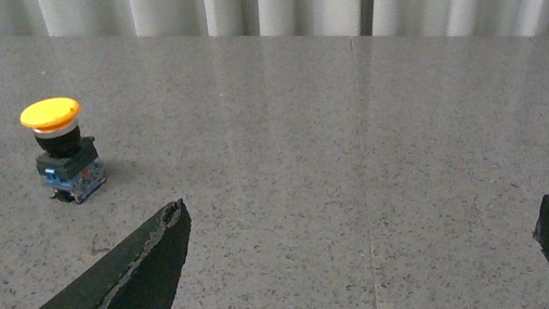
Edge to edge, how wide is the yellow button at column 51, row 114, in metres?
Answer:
0.039 m
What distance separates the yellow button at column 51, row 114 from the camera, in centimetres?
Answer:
31.0 cm
